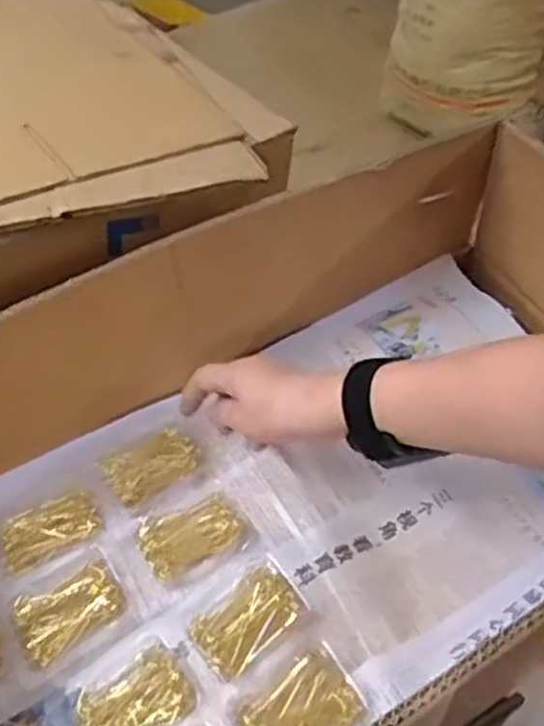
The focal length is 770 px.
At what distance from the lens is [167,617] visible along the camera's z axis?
0.548 m

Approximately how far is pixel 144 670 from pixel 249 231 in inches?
12.52

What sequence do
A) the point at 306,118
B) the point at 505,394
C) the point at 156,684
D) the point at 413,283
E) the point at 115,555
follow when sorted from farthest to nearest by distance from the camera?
the point at 306,118 > the point at 413,283 > the point at 115,555 > the point at 156,684 > the point at 505,394

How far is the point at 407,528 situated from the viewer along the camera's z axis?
593mm

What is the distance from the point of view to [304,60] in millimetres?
1753

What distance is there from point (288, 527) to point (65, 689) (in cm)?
18.8

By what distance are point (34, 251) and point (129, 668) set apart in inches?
13.50

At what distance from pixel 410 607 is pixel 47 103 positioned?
1.670 ft

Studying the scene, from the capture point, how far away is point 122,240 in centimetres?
70.8

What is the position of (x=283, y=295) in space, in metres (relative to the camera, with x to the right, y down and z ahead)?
(0.011, -0.060, 0.671)

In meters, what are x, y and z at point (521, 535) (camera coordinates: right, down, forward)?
(0.190, 0.131, 0.583)

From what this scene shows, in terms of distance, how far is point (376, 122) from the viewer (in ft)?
5.943

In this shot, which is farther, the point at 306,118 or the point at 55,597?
the point at 306,118

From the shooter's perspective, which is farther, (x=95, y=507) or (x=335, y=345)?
(x=335, y=345)

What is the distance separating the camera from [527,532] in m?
0.584

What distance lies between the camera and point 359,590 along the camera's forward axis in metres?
0.555

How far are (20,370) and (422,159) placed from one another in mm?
349

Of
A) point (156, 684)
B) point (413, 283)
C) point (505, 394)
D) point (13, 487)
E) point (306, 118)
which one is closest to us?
point (505, 394)

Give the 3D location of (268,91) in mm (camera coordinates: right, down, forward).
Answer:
(-8, -634, 1765)

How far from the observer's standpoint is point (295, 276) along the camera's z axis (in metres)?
0.662

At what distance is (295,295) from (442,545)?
248mm

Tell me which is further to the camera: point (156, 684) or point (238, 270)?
point (238, 270)

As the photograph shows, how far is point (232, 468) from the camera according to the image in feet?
2.076
